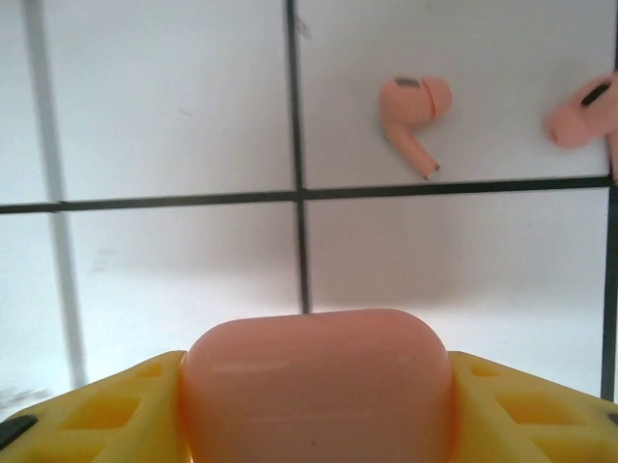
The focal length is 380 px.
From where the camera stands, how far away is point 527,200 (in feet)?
0.398

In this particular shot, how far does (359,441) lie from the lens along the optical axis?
3.06 inches

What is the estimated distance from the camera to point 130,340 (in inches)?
6.04

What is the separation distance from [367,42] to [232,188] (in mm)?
67

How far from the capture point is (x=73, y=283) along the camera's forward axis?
0.155 metres

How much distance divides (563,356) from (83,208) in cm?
18.2

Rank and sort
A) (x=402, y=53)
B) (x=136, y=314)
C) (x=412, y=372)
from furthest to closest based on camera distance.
1. (x=136, y=314)
2. (x=402, y=53)
3. (x=412, y=372)

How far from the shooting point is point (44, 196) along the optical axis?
15.2cm

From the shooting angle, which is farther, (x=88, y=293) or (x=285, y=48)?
(x=88, y=293)

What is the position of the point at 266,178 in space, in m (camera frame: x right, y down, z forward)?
(-0.015, -0.020, 0.135)

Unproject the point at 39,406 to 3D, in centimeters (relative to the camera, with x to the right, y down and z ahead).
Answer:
(-4.8, 3.0, 6.7)

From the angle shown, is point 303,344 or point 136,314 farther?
point 136,314

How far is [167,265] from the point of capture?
14.6 centimetres

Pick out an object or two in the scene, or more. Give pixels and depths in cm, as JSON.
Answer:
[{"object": "coral bud", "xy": [413, 114], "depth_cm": 11.5}, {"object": "coral-pink case", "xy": [317, 370], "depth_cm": 7.6}, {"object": "table", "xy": [164, 96], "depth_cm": 13.8}]

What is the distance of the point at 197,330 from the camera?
148mm

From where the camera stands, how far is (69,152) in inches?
5.82

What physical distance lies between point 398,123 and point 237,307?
8.6 centimetres

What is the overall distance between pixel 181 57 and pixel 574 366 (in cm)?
17.1
